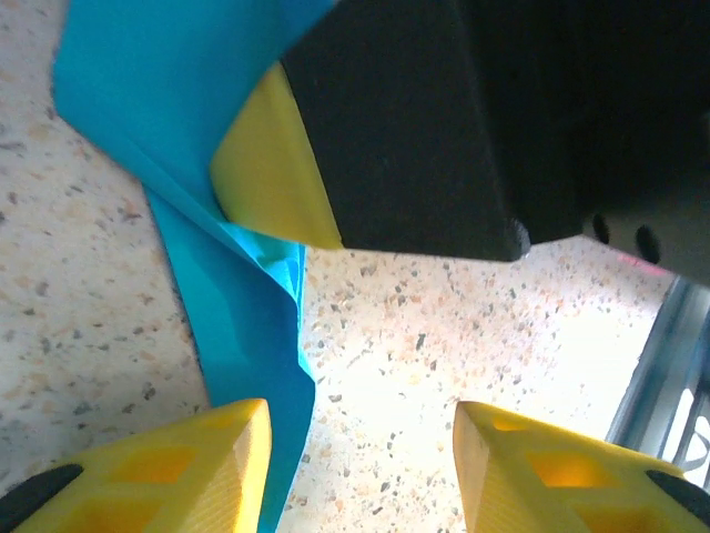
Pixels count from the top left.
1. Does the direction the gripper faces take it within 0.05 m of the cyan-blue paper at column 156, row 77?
No.
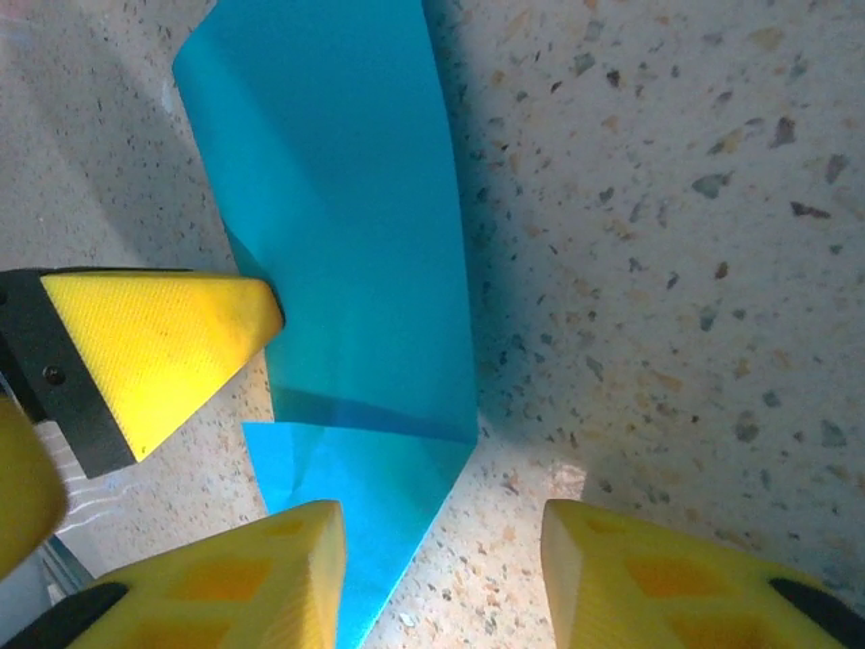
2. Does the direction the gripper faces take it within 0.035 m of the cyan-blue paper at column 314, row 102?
No.
